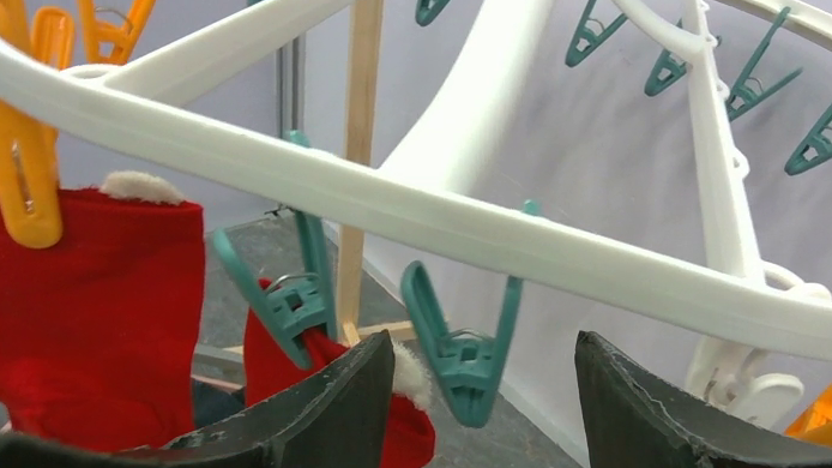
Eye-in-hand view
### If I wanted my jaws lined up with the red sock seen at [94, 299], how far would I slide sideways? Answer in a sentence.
To be in line with the red sock seen at [94, 299], the fingertips should slide 15.1 cm to the left.

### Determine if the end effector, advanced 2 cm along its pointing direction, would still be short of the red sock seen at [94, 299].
Yes.

